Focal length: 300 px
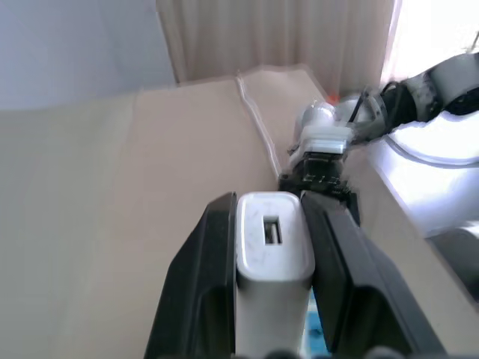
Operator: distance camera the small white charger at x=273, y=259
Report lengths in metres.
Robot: 0.078
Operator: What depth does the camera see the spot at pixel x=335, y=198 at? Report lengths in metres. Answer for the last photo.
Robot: 0.305
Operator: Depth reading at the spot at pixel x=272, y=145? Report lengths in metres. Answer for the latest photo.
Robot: 0.464
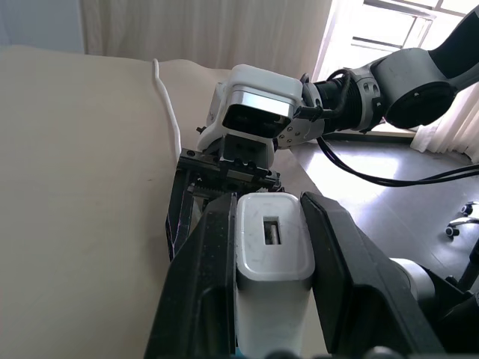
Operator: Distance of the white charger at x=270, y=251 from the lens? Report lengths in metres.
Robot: 0.081
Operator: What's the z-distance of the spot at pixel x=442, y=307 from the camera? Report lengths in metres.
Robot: 0.378
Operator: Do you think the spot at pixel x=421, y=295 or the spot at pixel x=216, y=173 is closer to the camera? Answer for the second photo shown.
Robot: spot at pixel x=216, y=173
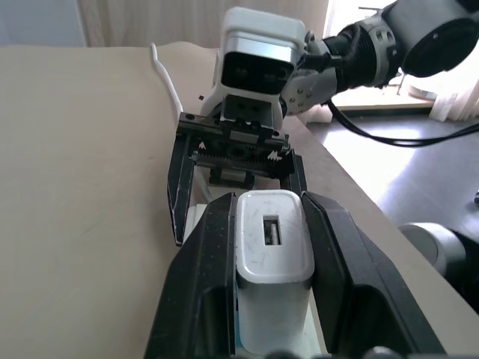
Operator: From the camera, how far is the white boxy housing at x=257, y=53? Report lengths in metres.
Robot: 0.162
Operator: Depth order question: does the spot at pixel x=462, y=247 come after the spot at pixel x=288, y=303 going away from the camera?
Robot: yes
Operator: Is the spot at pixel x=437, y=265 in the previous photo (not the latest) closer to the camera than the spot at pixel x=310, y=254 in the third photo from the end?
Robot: no
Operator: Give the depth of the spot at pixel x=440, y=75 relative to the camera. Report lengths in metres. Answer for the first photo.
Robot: 0.340
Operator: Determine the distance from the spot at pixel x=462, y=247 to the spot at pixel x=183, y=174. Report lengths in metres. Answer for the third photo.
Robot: 0.364
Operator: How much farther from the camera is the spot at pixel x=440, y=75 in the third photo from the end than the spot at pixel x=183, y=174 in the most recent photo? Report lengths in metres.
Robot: 0.160
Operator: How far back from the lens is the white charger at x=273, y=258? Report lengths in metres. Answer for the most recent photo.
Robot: 0.079
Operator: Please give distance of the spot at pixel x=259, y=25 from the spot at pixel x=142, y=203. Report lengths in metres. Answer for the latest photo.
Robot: 0.144
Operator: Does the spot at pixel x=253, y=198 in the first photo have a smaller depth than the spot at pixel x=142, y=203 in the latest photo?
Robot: yes
